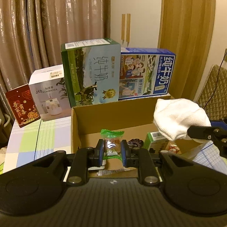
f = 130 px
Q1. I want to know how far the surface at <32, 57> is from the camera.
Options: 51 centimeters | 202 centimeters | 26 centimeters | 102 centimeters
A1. 102 centimeters

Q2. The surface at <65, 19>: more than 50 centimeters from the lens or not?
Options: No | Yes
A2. Yes

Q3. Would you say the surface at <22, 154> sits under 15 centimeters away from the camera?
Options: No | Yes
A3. No

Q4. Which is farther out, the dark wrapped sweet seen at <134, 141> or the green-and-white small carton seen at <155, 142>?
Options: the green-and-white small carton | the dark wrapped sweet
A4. the dark wrapped sweet

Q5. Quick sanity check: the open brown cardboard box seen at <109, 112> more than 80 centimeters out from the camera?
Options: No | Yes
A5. No

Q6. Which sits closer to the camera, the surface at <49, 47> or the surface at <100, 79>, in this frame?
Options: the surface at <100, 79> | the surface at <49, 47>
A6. the surface at <100, 79>

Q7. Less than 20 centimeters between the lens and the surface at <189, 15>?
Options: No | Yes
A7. No

